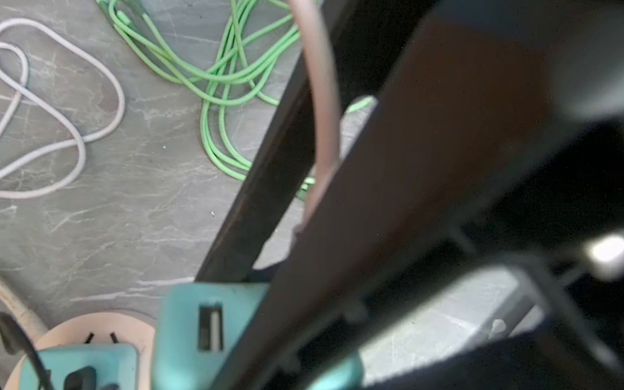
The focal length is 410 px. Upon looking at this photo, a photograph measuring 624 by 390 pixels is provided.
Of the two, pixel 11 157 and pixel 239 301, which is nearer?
pixel 239 301

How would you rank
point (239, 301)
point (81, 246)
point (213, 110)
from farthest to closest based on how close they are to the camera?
point (213, 110) → point (81, 246) → point (239, 301)

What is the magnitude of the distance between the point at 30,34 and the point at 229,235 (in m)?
0.271

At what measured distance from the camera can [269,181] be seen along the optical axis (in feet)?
0.275

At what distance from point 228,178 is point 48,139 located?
0.121 metres

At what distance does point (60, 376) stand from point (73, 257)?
0.095m

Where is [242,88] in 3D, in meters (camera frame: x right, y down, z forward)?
(-0.049, -0.068, 0.276)

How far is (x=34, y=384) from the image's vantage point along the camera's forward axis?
0.153 m

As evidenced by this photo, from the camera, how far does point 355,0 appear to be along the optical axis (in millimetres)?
74

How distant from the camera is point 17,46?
24.9cm

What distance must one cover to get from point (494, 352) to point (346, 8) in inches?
2.32

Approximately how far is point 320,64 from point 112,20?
257 millimetres

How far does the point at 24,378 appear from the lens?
15.3 centimetres

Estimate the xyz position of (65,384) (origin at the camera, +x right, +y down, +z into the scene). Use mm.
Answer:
(-89, 64, 140)

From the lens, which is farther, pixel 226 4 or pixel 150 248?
pixel 226 4

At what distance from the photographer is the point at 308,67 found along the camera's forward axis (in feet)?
0.237

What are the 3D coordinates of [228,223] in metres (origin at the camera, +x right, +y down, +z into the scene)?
(-0.019, 0.006, 0.088)

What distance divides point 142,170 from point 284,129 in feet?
0.660

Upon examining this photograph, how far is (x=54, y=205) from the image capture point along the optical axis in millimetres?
236

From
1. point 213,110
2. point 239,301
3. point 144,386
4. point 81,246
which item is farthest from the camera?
point 213,110

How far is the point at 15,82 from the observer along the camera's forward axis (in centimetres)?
23.8

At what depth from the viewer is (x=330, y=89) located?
7.2 centimetres

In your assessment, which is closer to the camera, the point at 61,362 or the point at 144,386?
the point at 61,362
